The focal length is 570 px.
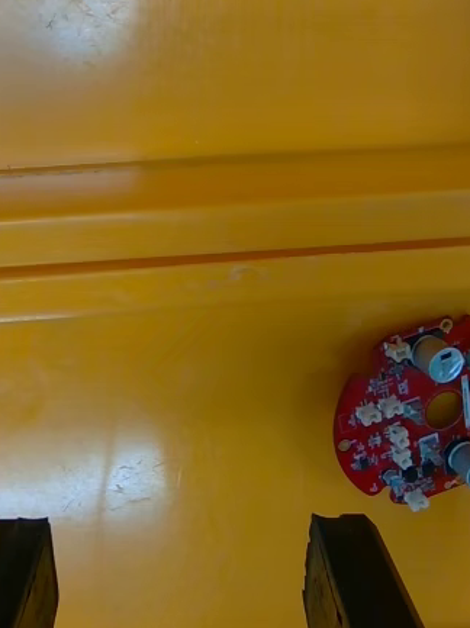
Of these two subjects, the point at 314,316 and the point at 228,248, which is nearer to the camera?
the point at 228,248

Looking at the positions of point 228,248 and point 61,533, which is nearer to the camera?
point 228,248

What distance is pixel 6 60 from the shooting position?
0.661ft

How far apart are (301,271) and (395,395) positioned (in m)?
0.110

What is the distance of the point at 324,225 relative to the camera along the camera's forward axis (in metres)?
0.175

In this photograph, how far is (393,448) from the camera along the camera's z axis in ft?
0.890

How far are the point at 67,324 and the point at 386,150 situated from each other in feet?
0.500

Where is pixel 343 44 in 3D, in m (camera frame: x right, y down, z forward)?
(0.042, -0.104, 0.215)

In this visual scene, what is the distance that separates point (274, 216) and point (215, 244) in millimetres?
20

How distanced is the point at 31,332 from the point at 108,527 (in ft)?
0.363

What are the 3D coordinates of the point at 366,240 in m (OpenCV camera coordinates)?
(0.040, -0.023, 0.179)

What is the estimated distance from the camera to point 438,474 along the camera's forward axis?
0.943 ft

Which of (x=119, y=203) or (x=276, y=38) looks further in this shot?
(x=276, y=38)

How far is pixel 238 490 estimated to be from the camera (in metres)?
0.288

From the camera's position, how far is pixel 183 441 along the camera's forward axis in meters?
0.273

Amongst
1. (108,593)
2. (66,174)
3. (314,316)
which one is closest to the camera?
(66,174)

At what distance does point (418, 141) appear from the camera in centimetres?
23.3

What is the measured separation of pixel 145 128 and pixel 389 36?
100mm

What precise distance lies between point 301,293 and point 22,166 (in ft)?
0.402

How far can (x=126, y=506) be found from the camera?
0.285 m

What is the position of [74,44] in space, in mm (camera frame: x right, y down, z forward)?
(-60, -102, 202)

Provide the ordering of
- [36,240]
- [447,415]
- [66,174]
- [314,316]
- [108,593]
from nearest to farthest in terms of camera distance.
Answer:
[36,240] → [66,174] → [314,316] → [447,415] → [108,593]

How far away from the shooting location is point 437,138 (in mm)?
234
